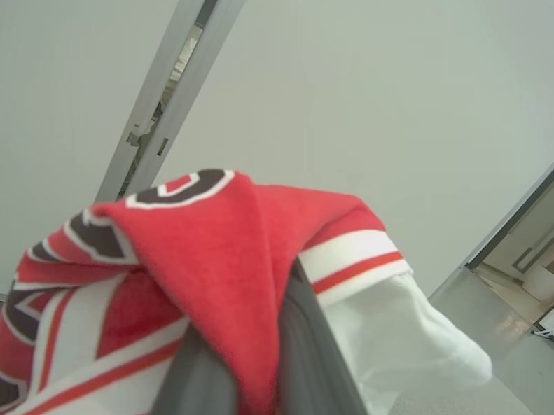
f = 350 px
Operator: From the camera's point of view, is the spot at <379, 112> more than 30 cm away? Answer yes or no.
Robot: yes
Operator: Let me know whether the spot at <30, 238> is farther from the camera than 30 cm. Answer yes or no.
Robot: yes
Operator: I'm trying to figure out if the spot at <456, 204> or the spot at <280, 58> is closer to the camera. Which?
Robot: spot at <280, 58>
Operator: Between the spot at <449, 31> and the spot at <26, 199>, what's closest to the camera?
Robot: spot at <26, 199>
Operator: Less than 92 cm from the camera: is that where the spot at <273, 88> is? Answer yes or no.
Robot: yes
